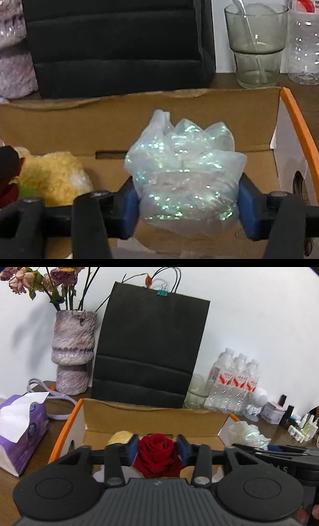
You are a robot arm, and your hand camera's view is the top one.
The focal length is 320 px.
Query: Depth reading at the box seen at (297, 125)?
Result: 8.4 inches
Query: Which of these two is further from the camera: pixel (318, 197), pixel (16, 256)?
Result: pixel (318, 197)
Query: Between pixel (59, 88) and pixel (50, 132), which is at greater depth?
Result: pixel (59, 88)
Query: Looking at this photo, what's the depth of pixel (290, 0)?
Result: 14.1 inches
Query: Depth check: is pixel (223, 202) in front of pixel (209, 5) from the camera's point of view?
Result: yes
